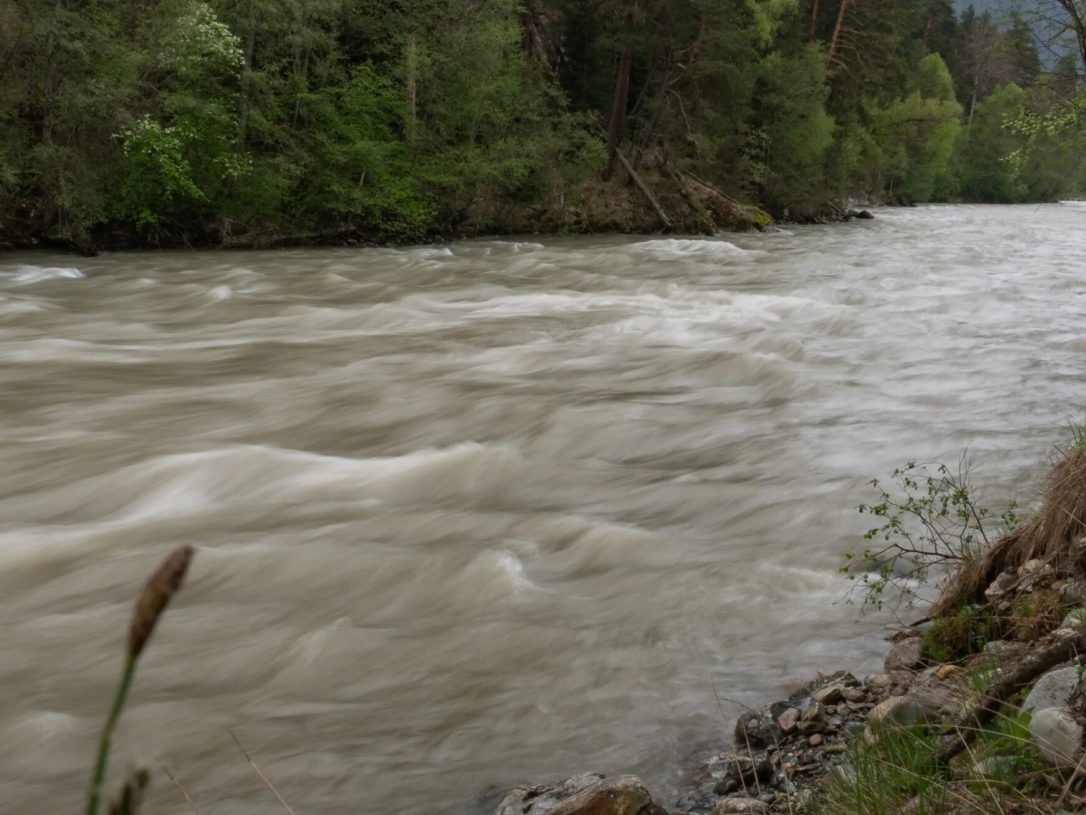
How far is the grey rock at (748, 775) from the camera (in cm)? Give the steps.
Opposite edges: (714, 784), (775, 768)
Real size ≈ 23.4 cm
Apparent size = sqrt((775 - 714)^2 + (784 - 768)^2) = 63 px
Focal length ≈ 1000 px
Distance = focal length * real size / apparent size = 1000 * 23.4 / 63 = 371.4 cm
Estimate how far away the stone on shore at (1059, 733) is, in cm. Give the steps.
Opposite edges: (1055, 706), (1056, 766)
Real size ≈ 16.9 cm
Apparent size = sqrt((1056 - 1055)^2 + (766 - 706)^2) = 60 px
Distance = focal length * real size / apparent size = 1000 * 16.9 / 60 = 281.7 cm
